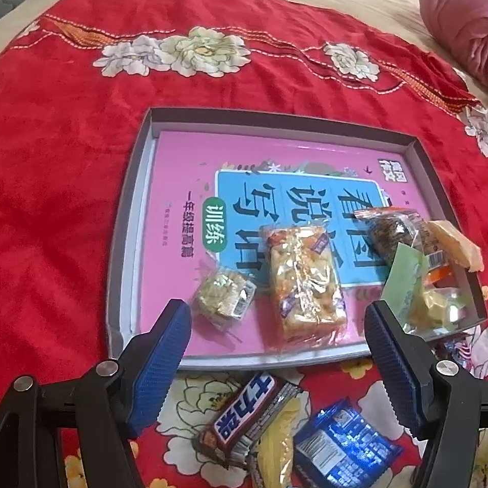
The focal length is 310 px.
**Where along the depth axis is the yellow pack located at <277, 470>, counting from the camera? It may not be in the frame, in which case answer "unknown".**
~0.152 m

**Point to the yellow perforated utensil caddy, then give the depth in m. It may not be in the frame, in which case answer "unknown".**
unknown

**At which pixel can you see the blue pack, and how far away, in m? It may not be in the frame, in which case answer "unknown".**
<346, 452>, 0.165 m

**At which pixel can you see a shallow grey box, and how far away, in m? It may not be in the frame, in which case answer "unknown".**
<130, 200>, 0.225 m

